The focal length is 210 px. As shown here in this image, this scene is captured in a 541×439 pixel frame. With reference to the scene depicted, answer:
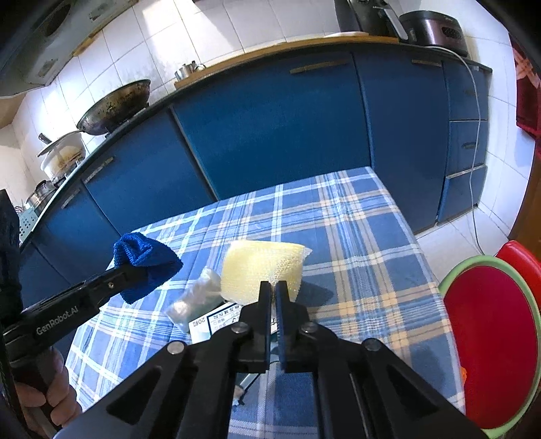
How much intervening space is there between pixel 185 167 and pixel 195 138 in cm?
8.3

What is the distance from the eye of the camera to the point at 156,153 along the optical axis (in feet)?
1.464

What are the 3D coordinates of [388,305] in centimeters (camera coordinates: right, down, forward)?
(9.8, 5.9, 14.6)

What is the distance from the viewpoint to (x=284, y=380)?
0.132 meters

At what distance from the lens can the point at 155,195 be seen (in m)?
0.518

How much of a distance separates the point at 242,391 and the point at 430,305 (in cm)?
16.8

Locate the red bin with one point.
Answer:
[490,337]

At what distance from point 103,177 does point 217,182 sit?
36.0 centimetres

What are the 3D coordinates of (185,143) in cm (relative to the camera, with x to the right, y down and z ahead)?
(-21.2, -22.7, 44.9)

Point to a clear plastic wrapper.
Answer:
[195, 300]

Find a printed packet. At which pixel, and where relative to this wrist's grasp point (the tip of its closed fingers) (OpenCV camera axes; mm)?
(216, 320), offset (-50, 41, 40)

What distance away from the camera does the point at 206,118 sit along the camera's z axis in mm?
415

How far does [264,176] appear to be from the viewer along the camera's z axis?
53.2 cm

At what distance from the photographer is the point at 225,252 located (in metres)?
0.265

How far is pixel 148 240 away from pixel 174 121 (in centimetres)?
41.4

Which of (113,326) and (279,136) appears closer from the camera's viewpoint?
(113,326)

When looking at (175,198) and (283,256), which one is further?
(175,198)

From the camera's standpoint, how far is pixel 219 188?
1.763 ft

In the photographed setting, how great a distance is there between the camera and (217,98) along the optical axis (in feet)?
1.272

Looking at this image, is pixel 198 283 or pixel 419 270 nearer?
pixel 419 270
